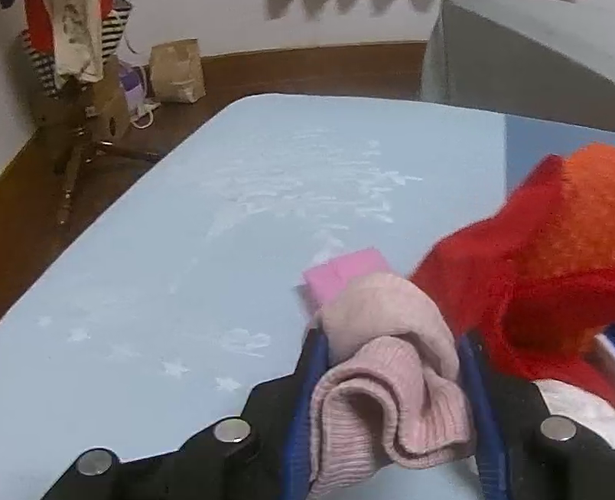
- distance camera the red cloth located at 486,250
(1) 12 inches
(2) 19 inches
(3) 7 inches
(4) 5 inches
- 3
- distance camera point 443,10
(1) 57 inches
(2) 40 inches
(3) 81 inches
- 1
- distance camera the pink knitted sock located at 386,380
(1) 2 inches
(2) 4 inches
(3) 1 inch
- 2
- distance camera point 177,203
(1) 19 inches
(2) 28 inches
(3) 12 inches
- 3
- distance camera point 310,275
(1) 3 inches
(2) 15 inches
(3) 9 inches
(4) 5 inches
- 3
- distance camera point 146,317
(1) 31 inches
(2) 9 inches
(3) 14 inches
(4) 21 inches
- 2
